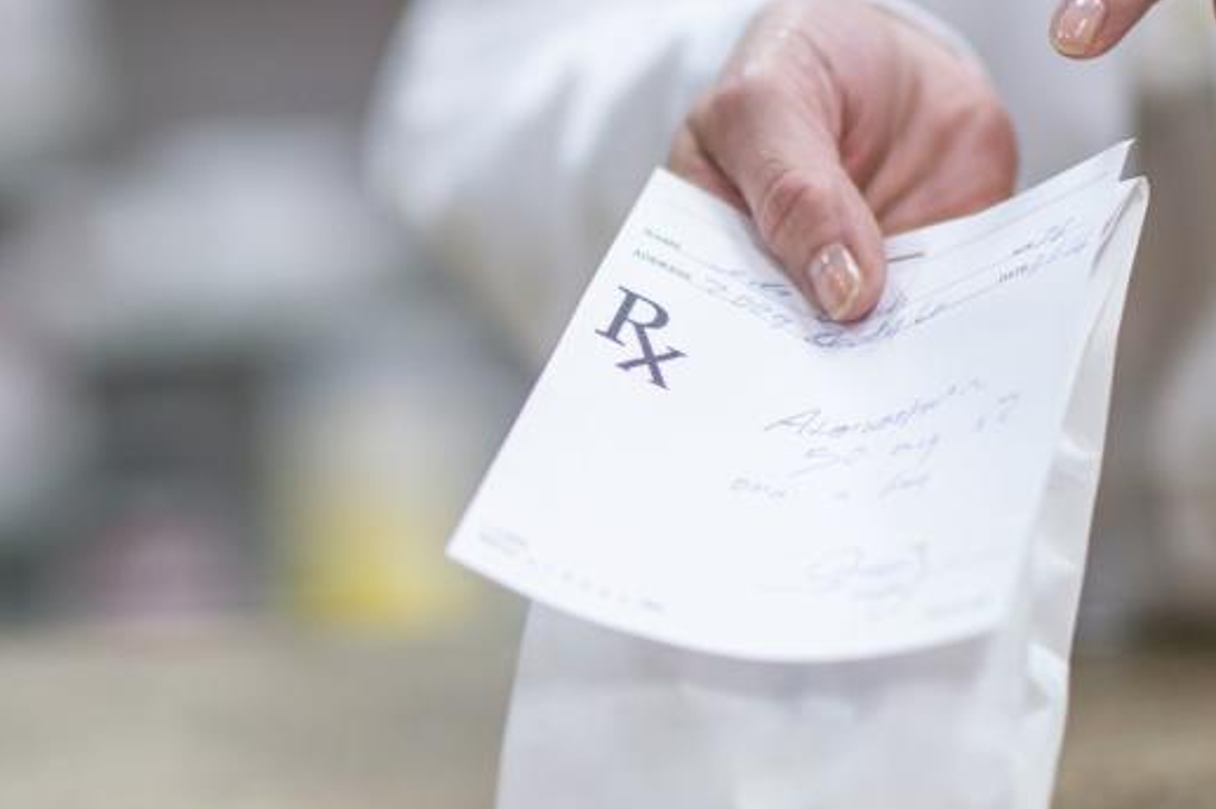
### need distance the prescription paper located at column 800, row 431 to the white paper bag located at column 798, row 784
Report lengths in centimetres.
around 9.2 centimeters

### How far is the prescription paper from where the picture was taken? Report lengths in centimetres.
around 83.5 centimeters

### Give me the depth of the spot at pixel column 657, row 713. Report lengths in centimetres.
around 80.4 centimeters

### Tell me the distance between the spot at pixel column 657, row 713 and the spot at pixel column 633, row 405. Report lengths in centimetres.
around 7.8 centimeters

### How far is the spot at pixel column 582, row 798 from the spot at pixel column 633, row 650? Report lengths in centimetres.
around 3.5 centimeters

